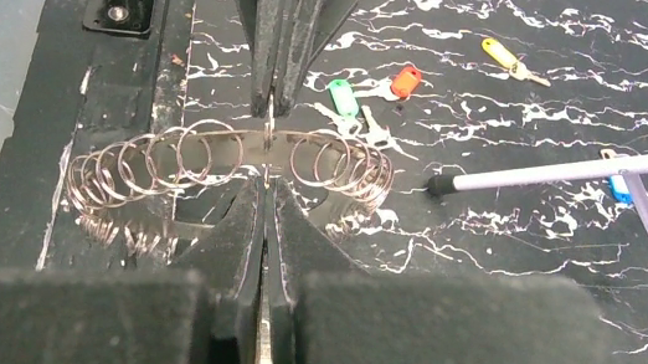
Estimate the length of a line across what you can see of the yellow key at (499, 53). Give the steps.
Real size ≈ 4.9 cm
Edges: (484, 39), (514, 66)
Size in the image = √((514 − 484)² + (66 − 39)²) = 40 px
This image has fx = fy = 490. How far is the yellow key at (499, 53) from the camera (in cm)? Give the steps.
Depth = focal length × real size ÷ size in the image = 490 × 4.9 ÷ 40 = 60.0 cm
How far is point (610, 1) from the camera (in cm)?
69.7
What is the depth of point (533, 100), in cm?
56.3
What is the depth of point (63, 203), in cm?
40.3
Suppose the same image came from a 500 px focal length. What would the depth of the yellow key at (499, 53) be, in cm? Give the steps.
Depth = focal length × real size ÷ size in the image = 500 × 4.9 ÷ 40 = 61.2 cm
